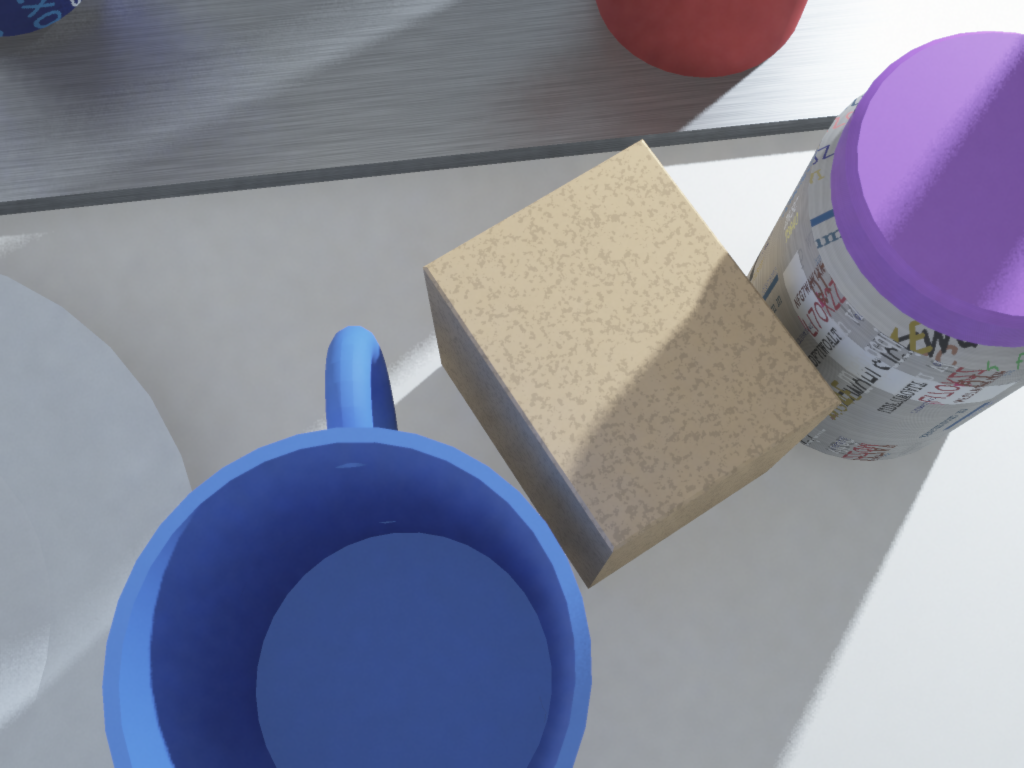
Input: how far away is the spot at 689,707 from the camera in this shot
Output: The camera is 30.4 centimeters from the spot at 689,707.
Input: Report the depth value at the box at 620,360.
Output: It's about 25.2 centimeters away.
Input: Estimate the camera's range to the mug at 350,608.
Output: It's roughly 30.8 centimeters from the lens.
